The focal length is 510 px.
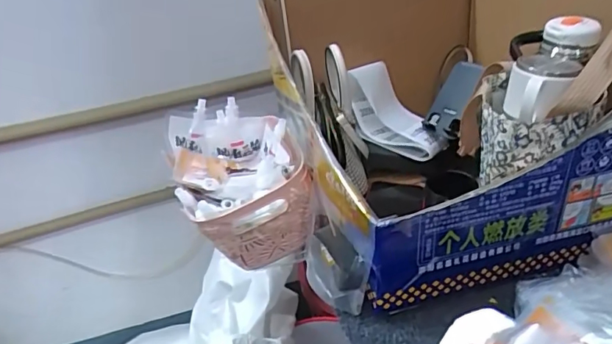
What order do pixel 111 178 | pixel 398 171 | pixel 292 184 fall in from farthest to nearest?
pixel 111 178 → pixel 398 171 → pixel 292 184

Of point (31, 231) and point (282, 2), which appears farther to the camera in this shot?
point (31, 231)

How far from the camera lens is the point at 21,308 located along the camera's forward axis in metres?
1.118

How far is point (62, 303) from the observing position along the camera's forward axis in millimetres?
1139

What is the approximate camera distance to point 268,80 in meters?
0.994

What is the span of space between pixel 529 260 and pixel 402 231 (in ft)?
0.576

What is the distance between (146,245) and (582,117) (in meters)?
0.899

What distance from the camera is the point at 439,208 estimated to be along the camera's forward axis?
49.5cm

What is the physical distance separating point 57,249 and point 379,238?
837 millimetres

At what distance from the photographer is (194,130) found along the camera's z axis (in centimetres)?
77.7

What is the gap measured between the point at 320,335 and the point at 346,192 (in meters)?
0.576

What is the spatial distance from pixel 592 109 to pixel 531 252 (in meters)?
0.164

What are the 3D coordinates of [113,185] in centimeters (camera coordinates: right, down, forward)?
(-39.2, 2.8, 103.8)

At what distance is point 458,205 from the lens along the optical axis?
49.9cm

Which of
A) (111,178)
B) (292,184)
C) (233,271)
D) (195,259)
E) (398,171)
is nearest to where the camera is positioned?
(292,184)

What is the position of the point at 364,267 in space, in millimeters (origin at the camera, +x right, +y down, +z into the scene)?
(61, 99, 530)

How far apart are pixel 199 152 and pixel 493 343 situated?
1.637 ft

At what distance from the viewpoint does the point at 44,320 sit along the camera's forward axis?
1.143m

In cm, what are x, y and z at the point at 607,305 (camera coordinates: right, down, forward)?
(28.6, 12.7, 48.3)

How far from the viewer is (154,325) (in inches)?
47.69

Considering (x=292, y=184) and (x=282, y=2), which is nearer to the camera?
(x=292, y=184)

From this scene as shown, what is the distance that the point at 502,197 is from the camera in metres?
0.508

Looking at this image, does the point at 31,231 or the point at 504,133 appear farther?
the point at 31,231
